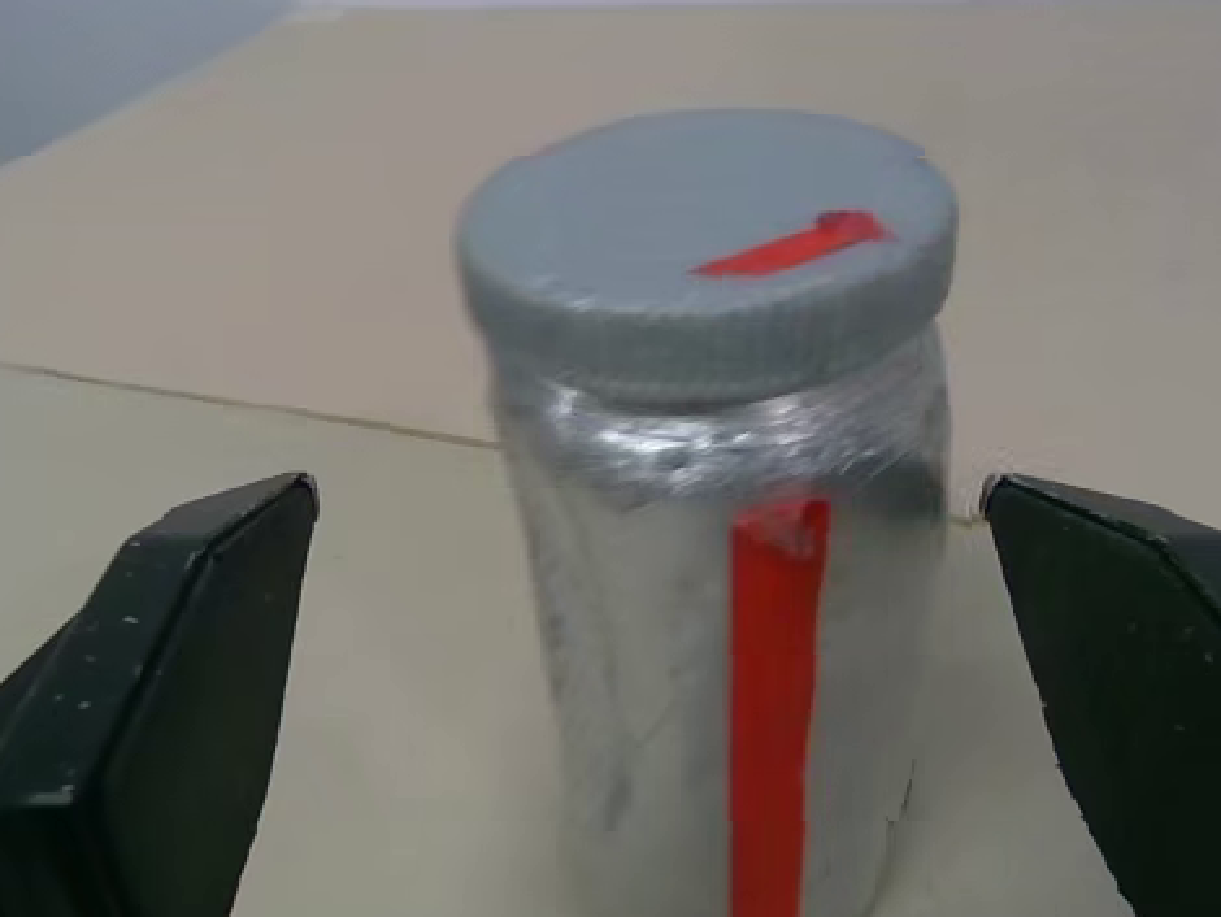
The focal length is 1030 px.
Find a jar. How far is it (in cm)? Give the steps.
Position in the image: (726, 606)
Opposite edges: (526, 542), (941, 542)
Apparent span = 941 - 526 = 415 px
True span ~ 4.4 cm
Depth = focal length * true span / apparent span = 1030 * 4.4 / 415 = 10.9 cm
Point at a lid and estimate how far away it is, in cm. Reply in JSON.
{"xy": [705, 248], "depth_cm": 9.5}
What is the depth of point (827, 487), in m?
0.093
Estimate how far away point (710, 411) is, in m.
0.091
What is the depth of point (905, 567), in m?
0.106
